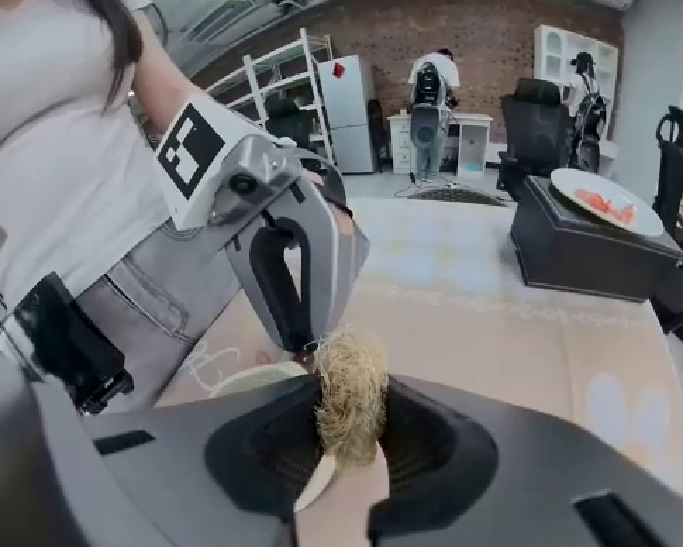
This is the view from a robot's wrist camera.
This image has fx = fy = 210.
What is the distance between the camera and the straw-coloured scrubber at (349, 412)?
83 millimetres

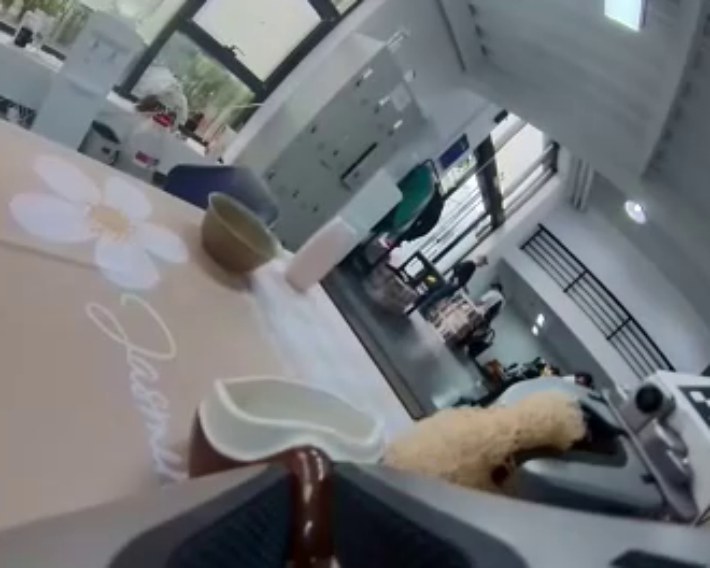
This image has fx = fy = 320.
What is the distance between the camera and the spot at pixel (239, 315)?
319 millimetres

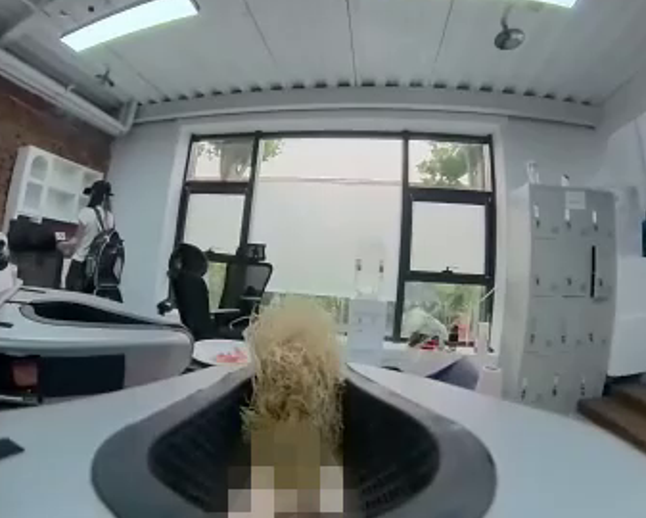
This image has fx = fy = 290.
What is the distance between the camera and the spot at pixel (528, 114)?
2398 millimetres

